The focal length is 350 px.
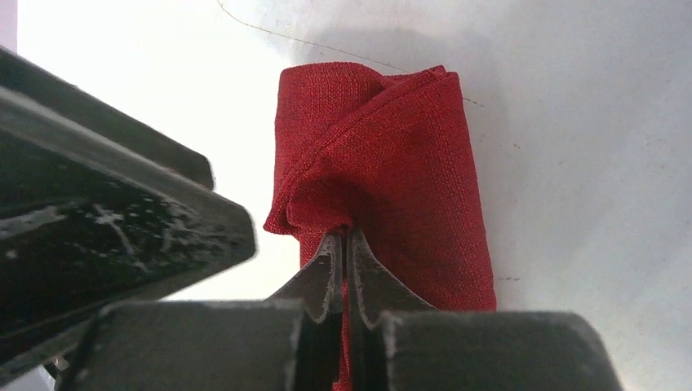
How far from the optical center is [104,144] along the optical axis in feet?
0.194

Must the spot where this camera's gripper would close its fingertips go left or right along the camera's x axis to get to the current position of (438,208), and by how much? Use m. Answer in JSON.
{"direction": "right", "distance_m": 0.032}

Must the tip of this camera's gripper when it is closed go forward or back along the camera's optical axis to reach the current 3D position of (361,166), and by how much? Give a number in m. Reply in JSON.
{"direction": "back", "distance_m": 0.027}

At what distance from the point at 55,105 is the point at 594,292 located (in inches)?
6.49

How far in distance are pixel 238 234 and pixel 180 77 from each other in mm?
166

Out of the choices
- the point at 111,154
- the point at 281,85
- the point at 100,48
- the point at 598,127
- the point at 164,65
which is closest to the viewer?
the point at 111,154

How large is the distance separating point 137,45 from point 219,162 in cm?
10.2

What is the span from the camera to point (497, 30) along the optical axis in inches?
4.65

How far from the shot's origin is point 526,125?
11.8cm

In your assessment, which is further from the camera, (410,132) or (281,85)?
(281,85)

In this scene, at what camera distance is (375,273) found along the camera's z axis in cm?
9.6

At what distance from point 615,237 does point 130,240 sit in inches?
5.22

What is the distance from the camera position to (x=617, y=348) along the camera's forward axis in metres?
0.114

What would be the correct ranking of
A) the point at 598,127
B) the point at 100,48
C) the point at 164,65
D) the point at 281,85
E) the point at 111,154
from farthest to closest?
the point at 100,48 > the point at 164,65 > the point at 281,85 > the point at 598,127 > the point at 111,154

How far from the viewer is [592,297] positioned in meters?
0.115

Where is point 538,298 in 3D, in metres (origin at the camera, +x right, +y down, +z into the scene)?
(0.067, 0.037, 0.124)

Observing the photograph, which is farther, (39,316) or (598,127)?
(598,127)

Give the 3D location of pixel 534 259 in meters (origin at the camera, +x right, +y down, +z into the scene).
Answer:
(0.065, 0.022, 0.123)

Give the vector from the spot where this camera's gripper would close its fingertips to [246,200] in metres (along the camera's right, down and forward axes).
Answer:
(-0.054, -0.014, 0.043)

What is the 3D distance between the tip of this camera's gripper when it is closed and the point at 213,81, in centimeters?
11.6

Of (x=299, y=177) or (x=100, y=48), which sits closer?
(x=299, y=177)

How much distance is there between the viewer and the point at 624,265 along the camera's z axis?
4.31 inches

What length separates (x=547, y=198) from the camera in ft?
0.386

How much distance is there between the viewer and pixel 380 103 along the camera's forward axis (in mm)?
113

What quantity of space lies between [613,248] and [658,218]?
15 mm

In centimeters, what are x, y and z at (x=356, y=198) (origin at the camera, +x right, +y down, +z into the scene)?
(0.3, 0.1, 13.0)

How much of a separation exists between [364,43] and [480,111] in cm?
5.5
